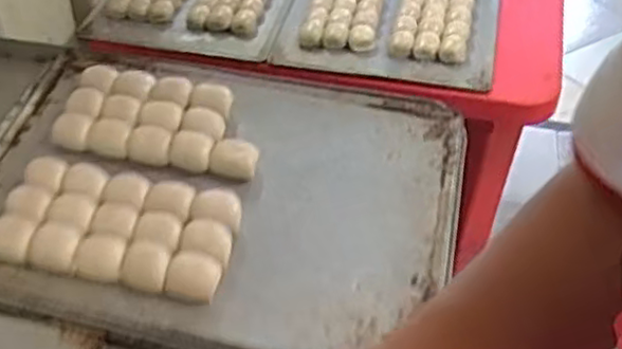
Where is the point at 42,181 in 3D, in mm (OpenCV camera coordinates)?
(-258, 6, 655)

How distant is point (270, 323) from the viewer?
577mm

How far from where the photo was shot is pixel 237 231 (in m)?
0.643

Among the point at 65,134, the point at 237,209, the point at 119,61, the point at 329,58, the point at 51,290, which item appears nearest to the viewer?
the point at 51,290

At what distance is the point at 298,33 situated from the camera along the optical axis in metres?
1.193

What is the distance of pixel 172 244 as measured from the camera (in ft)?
1.997

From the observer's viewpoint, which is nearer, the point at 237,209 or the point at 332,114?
the point at 237,209

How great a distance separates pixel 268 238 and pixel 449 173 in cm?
18.9

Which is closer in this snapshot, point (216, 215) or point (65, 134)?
point (216, 215)

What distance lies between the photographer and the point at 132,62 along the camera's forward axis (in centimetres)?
81.9

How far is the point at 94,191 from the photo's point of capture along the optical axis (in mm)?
662

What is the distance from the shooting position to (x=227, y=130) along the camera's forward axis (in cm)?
72.2

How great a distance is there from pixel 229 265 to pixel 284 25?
0.673m

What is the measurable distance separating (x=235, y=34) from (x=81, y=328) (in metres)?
0.750

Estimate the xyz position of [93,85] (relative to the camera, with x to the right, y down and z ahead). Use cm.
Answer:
(-24.0, -10.0, 76.2)

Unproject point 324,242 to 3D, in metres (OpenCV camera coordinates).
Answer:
(0.011, 0.063, 0.658)

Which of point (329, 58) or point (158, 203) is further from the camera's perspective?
point (329, 58)

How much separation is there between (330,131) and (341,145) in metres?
0.022

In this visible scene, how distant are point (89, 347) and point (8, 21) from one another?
70.2cm

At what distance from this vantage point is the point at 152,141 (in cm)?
70.1

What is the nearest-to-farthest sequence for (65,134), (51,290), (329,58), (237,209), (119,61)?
(51,290), (237,209), (65,134), (119,61), (329,58)

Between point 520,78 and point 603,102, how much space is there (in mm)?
773

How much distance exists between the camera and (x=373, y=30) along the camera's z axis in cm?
119.9
